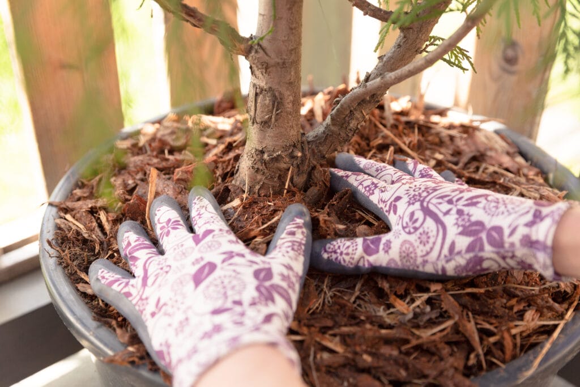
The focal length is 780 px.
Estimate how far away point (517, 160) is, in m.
0.837
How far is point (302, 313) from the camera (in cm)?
60.2
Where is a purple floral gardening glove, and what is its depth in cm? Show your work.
Pixel: (437, 224)
Opposite edges: (315, 242), (552, 237)
Span in pixels = √((552 − 315)² + (242 − 237)²) = 237 px
True span ≈ 18.5 cm
Distance from the camera = focal length × true span / span in pixels = 780 × 18.5 / 237 = 60.9 cm
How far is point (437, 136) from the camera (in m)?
0.884
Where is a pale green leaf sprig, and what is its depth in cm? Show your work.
Pixel: (452, 55)
Opposite edges: (427, 41), (476, 71)
Span in pixels = √((476 − 427)² + (71 − 41)²) = 57 px
True span ≈ 5.0 cm
Distance from the camera = focal length × true span / span in pixels = 780 × 5.0 / 57 = 68.4 cm
